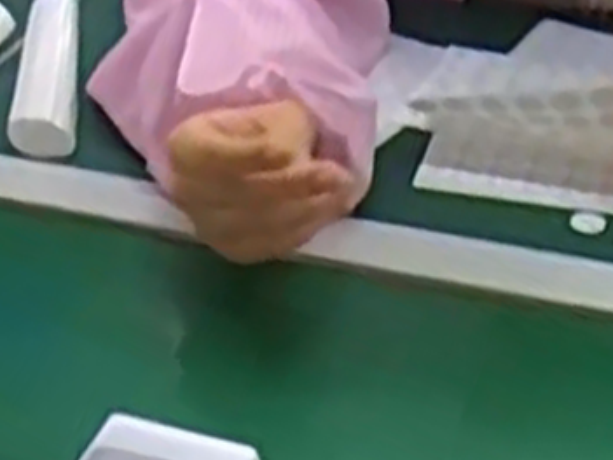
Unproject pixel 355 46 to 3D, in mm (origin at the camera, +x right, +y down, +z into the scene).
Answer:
(31, -115, 855)

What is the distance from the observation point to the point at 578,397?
0.957 meters

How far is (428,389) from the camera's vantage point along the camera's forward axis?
3.143 ft

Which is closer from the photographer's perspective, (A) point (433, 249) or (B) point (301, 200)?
(B) point (301, 200)

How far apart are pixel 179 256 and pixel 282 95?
99 millimetres

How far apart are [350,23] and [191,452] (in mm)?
387

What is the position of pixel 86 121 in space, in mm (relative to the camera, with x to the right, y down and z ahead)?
(-128, -63, 804)

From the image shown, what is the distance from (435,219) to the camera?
714 millimetres

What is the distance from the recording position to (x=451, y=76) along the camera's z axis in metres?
0.840

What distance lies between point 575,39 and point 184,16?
0.288 meters

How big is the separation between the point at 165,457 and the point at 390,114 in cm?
33.3

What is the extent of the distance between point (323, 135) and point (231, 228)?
85mm

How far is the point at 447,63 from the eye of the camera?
2.795 ft

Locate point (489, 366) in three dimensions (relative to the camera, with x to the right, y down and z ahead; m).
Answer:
(0.130, 0.096, 0.961)

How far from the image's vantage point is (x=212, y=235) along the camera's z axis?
2.090 feet

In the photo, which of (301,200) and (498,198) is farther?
(498,198)

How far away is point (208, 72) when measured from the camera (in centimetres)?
69.5

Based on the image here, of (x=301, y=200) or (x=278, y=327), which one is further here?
(x=278, y=327)

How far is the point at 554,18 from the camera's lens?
0.913m

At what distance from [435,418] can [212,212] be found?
0.388 m

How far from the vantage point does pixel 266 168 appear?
592 mm
